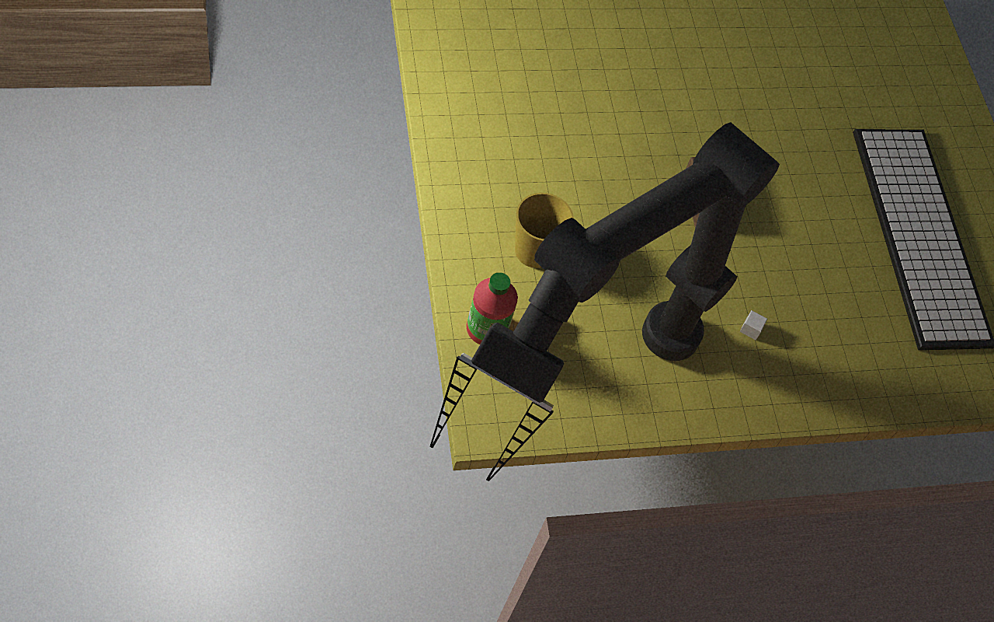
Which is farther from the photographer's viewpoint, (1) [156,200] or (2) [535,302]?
(1) [156,200]

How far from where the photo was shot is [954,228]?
217.1 centimetres

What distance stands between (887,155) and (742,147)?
2.716 feet

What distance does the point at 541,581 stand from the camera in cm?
135.0

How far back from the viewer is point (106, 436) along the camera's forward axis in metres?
2.496

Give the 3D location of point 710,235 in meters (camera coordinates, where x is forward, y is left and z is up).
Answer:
(1.662, -0.275, 0.097)

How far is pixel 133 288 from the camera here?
2.668 metres

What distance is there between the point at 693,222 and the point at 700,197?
611 mm

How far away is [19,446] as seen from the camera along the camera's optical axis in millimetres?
2460

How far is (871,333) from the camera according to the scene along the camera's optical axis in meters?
2.056

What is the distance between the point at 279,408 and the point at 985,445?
1495mm

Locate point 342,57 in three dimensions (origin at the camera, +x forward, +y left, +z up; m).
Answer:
(3.062, 0.365, 0.600)

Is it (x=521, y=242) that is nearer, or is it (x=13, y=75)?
(x=521, y=242)

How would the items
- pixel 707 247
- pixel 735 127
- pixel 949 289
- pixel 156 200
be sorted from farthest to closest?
pixel 156 200 → pixel 949 289 → pixel 707 247 → pixel 735 127

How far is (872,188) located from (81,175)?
64.87 inches

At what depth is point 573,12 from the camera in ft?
7.603

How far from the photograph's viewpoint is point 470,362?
1.554 meters
